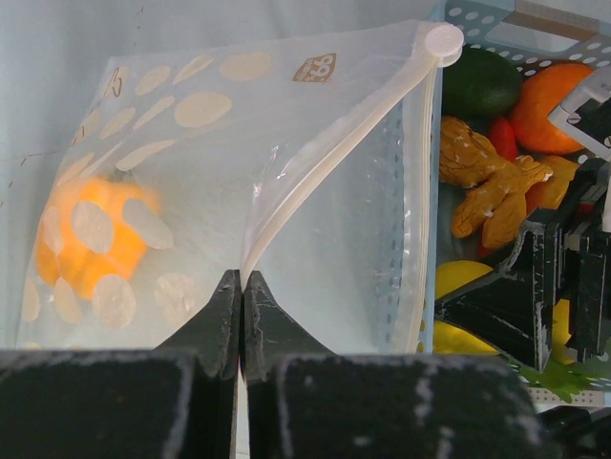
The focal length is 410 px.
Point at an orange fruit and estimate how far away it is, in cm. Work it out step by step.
Position in the image: (548, 86)
Opposite edges: (543, 153), (556, 65)
Size in pixels = √((556 - 543)² + (153 - 65)²) = 89 px
True size ≈ 7.6 cm
Distance = focal length · true size / size in pixels = 410 · 7.6 / 89 = 35.0 cm
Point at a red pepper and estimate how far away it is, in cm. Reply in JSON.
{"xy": [500, 134], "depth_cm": 36.9}
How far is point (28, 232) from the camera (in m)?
0.299
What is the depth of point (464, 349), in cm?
30.2
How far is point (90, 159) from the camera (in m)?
0.295
